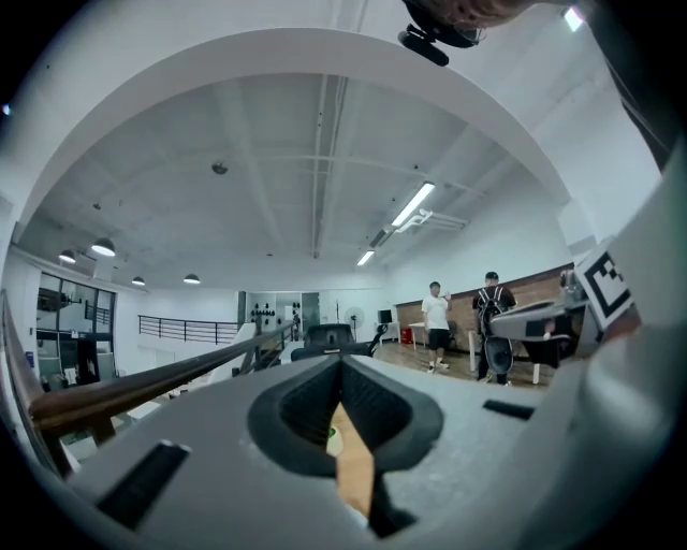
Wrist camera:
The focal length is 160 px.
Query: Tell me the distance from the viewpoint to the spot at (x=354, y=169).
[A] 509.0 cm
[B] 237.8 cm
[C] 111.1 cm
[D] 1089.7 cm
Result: B
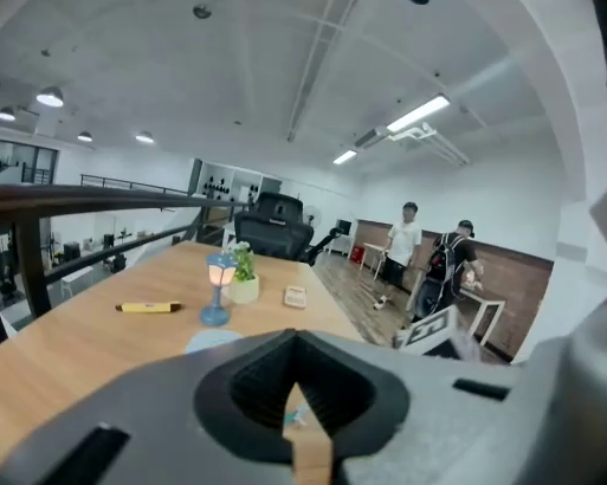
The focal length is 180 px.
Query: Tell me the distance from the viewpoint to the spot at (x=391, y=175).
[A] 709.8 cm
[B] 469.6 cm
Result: B
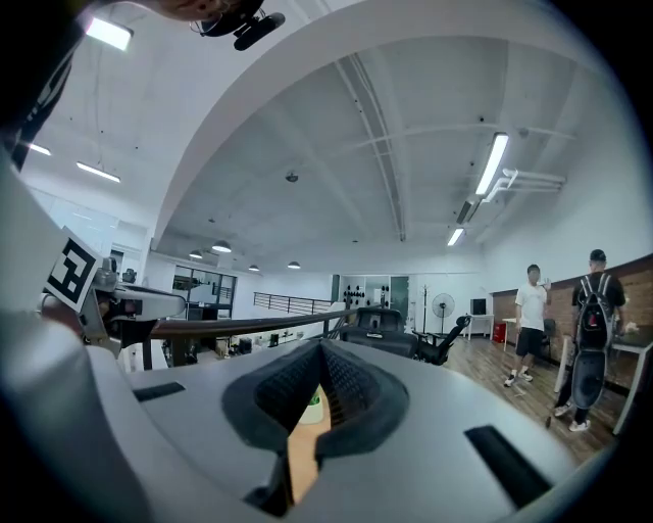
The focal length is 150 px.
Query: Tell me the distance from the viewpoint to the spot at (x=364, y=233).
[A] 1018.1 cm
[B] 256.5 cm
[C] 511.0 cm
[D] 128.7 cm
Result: C
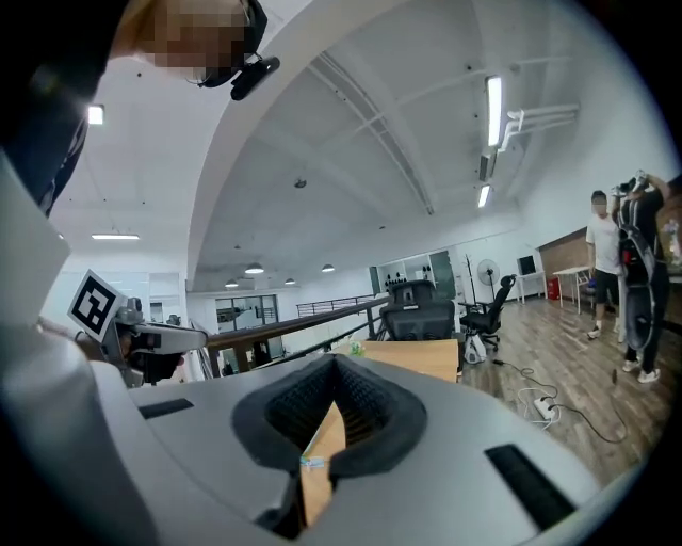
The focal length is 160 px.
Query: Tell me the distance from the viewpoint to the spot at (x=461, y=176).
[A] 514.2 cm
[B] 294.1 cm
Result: B
